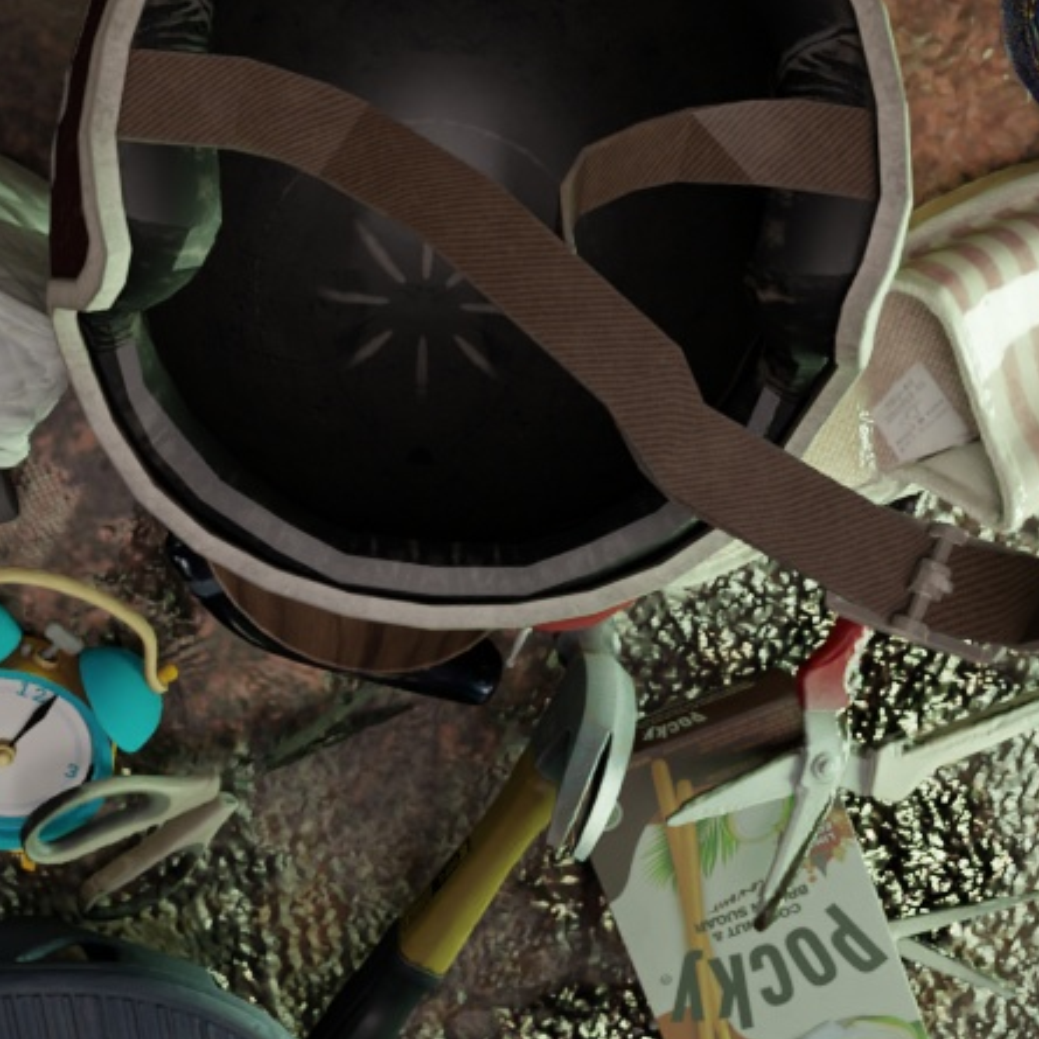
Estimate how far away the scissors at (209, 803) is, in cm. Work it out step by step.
Edge pixels: (40, 868), (390, 694)
True size parallel to the image plane ≈ 15.2 cm
Size in the image = √((390 - 40)² + (868 - 694)²) = 391 px
Focal length ≈ 2140 px
Depth = focal length · true size / size in the image = 2140 · 15.2 / 391 = 83.2 cm
